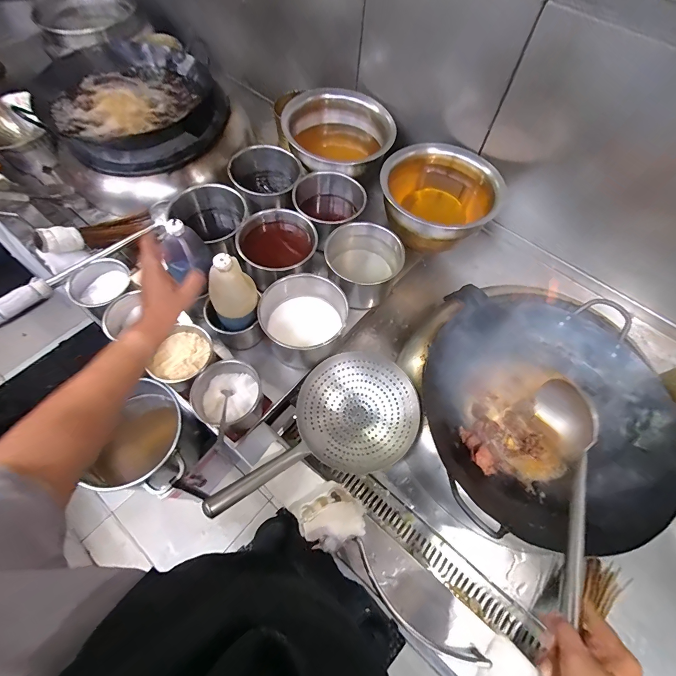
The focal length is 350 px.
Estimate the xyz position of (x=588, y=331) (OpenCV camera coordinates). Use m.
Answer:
(0.493, -0.013, 0.687)

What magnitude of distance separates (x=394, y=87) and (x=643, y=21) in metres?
0.495

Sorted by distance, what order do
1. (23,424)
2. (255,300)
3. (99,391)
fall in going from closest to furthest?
(23,424) < (99,391) < (255,300)

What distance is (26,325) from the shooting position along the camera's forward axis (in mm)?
1421

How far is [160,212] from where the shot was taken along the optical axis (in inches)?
33.29

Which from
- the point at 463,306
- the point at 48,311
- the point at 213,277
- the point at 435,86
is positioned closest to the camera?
the point at 213,277

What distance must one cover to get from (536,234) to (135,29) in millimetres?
1215

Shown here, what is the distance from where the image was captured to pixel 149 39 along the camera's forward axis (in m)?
0.982

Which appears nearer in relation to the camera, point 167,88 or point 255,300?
point 255,300

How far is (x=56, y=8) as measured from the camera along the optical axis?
992mm

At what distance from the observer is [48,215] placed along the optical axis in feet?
2.889

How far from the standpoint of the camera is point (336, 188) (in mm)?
845

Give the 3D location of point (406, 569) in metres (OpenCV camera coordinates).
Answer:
(0.111, 0.376, 0.568)

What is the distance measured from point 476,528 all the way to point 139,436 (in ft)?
2.747

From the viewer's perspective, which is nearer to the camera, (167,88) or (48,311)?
(167,88)

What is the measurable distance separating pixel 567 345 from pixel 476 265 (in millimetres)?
311

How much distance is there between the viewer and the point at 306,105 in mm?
899

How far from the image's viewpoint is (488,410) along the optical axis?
0.676m

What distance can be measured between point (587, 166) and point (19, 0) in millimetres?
1622

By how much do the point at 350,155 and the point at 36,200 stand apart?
0.809 m

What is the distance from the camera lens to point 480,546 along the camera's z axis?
2.161 ft

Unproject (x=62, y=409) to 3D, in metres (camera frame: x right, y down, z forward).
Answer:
(-0.318, 0.083, 0.403)

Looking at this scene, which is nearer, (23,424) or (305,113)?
(23,424)
